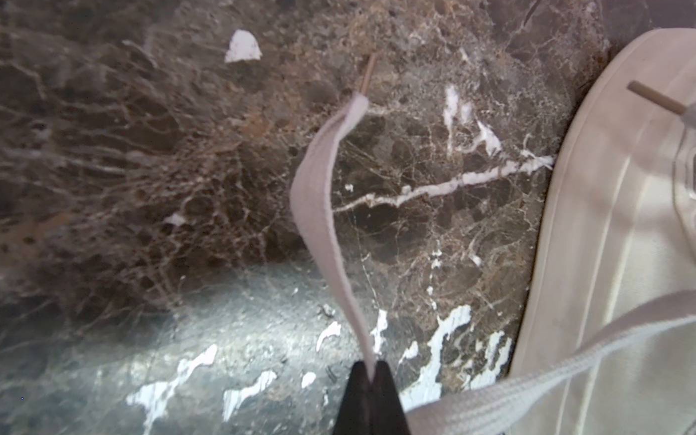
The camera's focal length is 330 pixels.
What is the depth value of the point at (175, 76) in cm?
9.4

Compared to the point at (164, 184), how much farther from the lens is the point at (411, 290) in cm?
5.4

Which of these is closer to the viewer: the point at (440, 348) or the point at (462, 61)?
point at (462, 61)

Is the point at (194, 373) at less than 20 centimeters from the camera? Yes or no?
Yes

